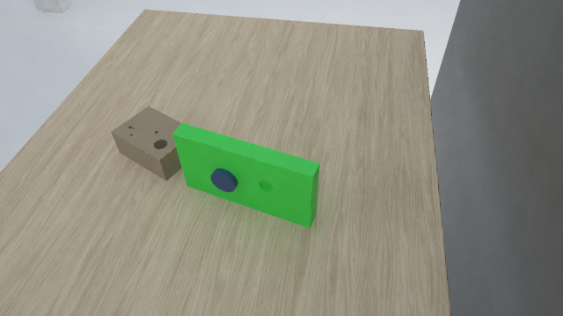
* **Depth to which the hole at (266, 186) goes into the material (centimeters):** 0.6 cm
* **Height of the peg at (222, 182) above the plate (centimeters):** 0.9 cm
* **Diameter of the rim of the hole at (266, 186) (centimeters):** 2.1 cm
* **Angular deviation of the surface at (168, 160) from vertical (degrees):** 1°
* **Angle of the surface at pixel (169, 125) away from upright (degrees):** 90°
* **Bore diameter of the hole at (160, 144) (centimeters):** 2.1 cm
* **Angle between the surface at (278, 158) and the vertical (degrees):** 90°
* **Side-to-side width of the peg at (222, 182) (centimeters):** 3.8 cm
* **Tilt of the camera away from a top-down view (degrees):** 44°
